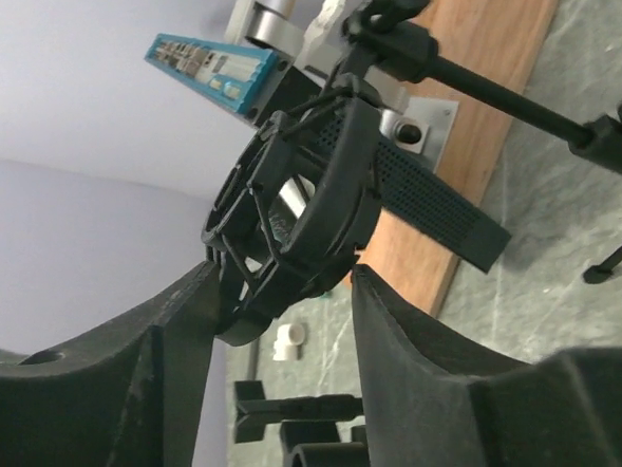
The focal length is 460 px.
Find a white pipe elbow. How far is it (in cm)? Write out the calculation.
Pixel: (289, 338)
Endpoints: (289, 323), (289, 360)
Span in the image = 360 − 323 = 37 px
Physical span ≈ 5.8 cm
Depth = focal length × physical span ÷ span in the image = 460 × 5.8 ÷ 37 = 72.1 cm
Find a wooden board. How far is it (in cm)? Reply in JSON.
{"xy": [503, 25], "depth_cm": 48.1}
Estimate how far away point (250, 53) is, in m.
0.30
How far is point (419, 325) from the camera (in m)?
0.09
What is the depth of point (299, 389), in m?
0.71
